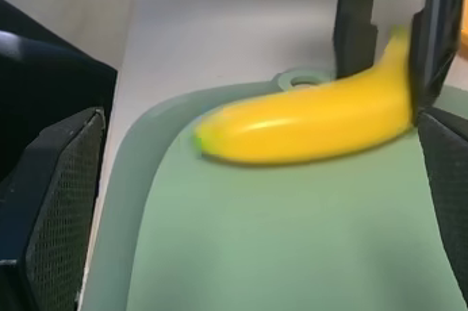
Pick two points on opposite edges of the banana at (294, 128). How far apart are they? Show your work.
True span ≈ 10.2 cm
Endpoints: (224, 160), (407, 78)
Apparent span = sqrt((407 - 224)^2 + (160 - 78)^2) = 201 px
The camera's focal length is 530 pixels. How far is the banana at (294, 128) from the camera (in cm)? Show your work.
Depth = focal length * true span / apparent span = 530 * 10.2 / 201 = 26.9 cm
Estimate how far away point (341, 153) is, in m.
0.26
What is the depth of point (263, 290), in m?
0.19
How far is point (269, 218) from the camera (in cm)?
22.8
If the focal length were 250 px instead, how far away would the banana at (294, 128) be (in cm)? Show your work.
Depth = focal length * true span / apparent span = 250 * 10.2 / 201 = 12.7 cm
